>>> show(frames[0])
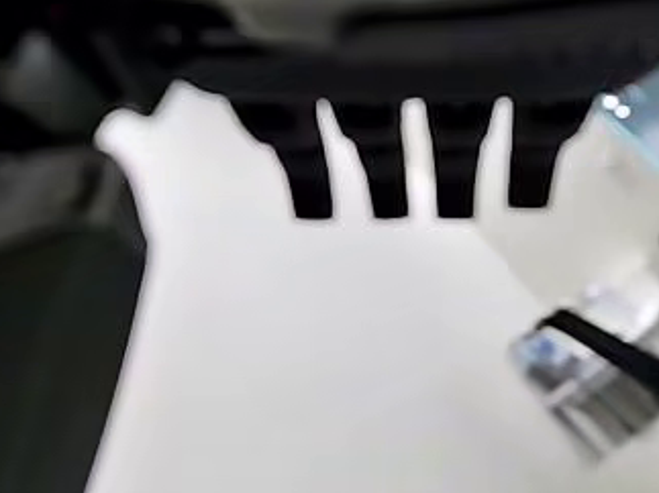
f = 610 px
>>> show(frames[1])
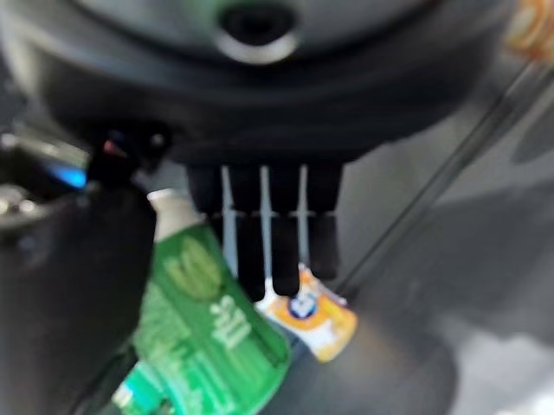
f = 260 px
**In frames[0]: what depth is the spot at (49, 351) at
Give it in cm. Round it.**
7 cm.

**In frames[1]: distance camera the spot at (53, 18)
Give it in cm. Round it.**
4 cm.

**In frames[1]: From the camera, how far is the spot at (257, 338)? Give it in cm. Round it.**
10 cm.

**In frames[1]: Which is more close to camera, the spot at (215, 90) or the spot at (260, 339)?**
The spot at (215, 90).

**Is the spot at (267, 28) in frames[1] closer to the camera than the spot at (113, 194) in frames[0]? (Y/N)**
Y.

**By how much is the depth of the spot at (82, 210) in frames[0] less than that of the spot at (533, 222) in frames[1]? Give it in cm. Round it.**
3 cm.

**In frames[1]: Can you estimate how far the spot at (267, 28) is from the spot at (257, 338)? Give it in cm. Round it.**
9 cm.

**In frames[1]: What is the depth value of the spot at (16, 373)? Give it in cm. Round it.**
5 cm.

